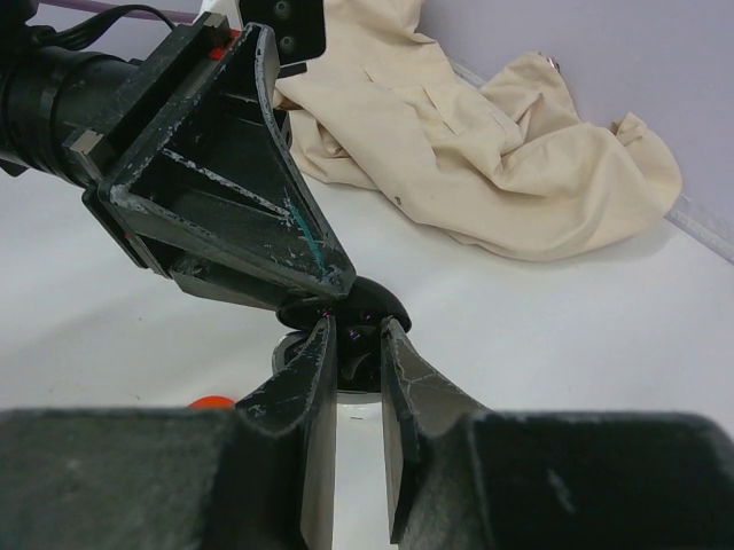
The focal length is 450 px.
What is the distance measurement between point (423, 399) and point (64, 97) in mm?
178

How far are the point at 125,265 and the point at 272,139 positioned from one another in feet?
0.965

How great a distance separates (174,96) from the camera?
6.23 inches

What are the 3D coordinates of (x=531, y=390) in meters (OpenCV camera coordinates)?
(0.133, 0.092, 0.360)

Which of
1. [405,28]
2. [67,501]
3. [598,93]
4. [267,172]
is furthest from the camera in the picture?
[405,28]

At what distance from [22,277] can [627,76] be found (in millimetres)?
618

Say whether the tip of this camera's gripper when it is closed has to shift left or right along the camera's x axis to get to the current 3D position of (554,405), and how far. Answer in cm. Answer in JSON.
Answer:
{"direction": "right", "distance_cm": 15.1}

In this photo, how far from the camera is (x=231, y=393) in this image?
334 mm

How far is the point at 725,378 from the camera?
38.4cm

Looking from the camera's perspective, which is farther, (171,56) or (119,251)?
(119,251)

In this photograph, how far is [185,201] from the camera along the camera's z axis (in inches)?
6.01

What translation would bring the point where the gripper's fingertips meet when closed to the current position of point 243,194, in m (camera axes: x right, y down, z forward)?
(-0.040, -0.045, 0.003)

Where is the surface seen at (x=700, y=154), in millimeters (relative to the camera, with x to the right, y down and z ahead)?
(341, -125, 453)

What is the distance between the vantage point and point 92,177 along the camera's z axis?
0.469 ft

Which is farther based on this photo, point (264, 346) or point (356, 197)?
point (356, 197)

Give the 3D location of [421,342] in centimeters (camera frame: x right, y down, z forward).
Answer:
(4.6, 5.5, 37.7)

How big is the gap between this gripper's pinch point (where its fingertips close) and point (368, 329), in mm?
4

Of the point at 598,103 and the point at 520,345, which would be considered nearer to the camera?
the point at 520,345

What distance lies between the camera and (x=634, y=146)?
42.8 centimetres

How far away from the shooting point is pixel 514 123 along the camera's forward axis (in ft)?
1.590

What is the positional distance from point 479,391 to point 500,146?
0.819 feet

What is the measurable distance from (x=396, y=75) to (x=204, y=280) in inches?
19.64

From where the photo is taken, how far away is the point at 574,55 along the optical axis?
50.9 cm

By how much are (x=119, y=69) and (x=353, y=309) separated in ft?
0.439

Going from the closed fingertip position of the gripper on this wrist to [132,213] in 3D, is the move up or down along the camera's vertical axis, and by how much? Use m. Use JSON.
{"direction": "up", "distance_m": 0.037}

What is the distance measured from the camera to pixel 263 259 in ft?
0.478

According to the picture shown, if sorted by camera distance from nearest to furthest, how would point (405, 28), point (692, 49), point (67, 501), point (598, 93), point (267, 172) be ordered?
point (67, 501) → point (267, 172) → point (692, 49) → point (598, 93) → point (405, 28)
